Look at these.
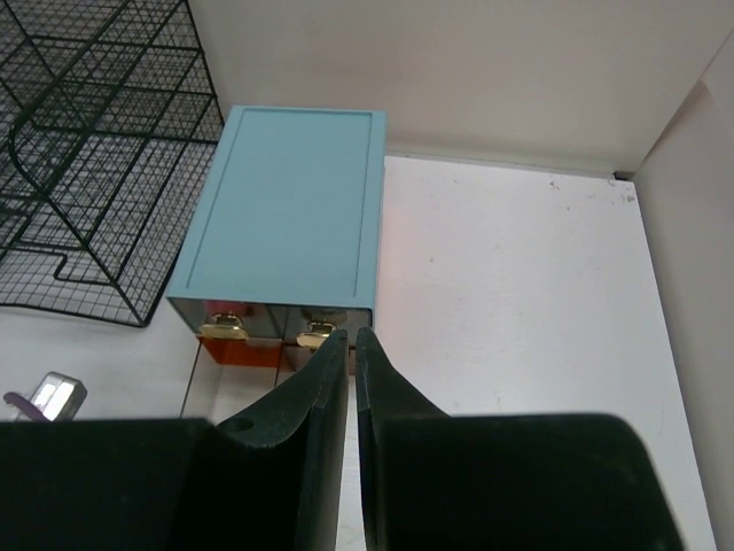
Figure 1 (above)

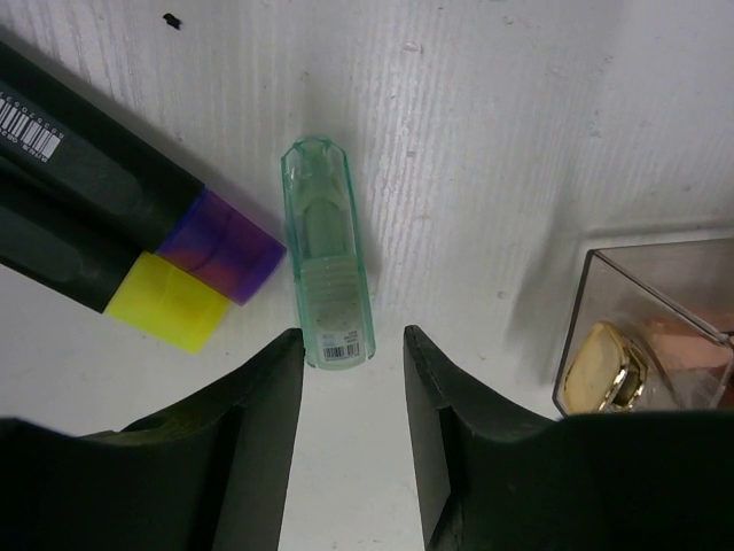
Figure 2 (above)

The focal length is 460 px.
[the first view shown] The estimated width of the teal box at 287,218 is 0.16 m.
